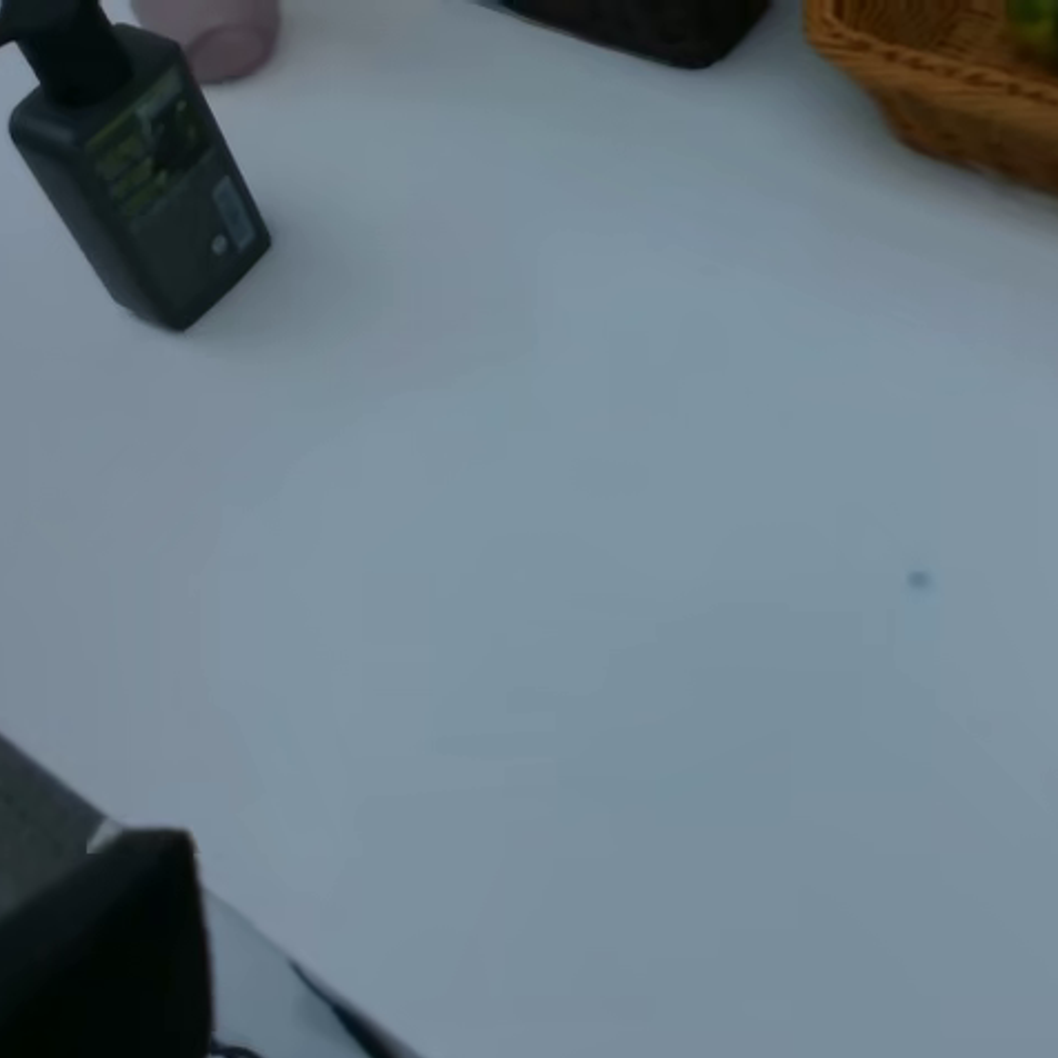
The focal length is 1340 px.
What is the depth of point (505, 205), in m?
0.58
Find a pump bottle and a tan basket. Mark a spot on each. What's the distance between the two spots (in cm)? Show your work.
Pump bottle: pixel (132, 178), depth ≈ 49.3 cm
Tan basket: pixel (1056, 136), depth ≈ 48.4 cm
Offset across the image ≈ 33.5 cm
Depth offset = 49.3 − 48.4 = 0.9 cm
Distance = √(offset across the image² + depth offset²) = √(33.5² + 0.9²) = 33.5 cm
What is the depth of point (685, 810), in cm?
41.3
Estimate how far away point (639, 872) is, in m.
0.40
